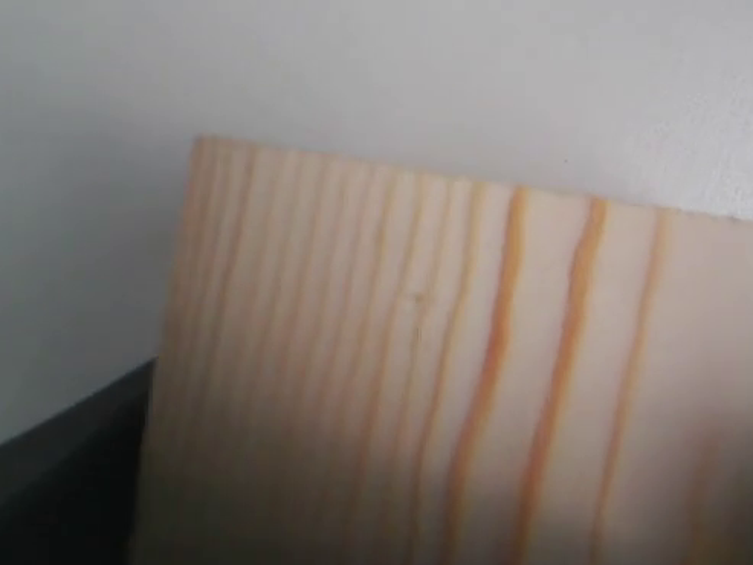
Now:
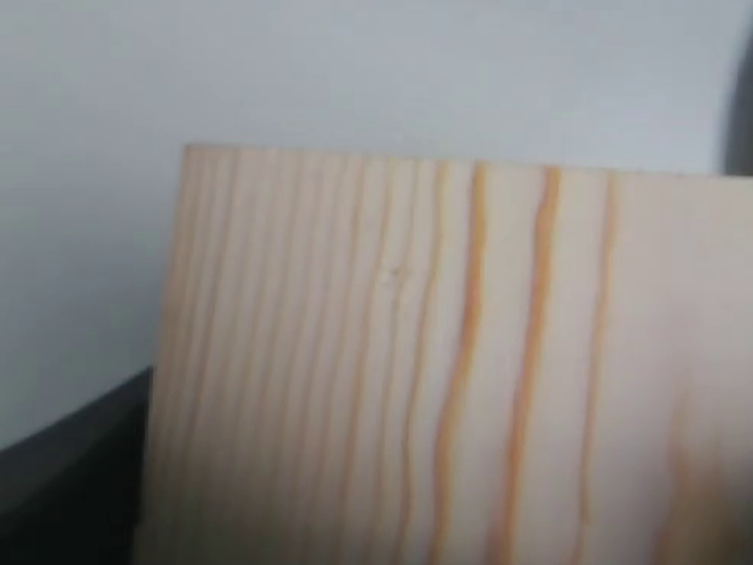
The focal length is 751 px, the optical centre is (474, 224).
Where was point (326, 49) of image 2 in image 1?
out of view
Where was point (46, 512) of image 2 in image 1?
on the gripper
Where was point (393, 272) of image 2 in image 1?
moved
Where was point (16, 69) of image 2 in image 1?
out of view
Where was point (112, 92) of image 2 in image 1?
out of view
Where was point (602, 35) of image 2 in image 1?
out of view
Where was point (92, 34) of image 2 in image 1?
out of view
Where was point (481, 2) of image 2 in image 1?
out of view
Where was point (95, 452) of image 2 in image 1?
on the gripper
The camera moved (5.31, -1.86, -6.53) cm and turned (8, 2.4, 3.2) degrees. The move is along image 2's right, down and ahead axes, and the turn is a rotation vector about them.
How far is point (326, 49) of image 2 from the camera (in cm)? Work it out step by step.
In image 1: out of view, so can't triangulate
Depth by eye ≈ 23.7 cm
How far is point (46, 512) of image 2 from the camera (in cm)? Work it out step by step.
In image 1: it moves with the camera, so can't triangulate
Depth by eye ≈ 8.4 cm
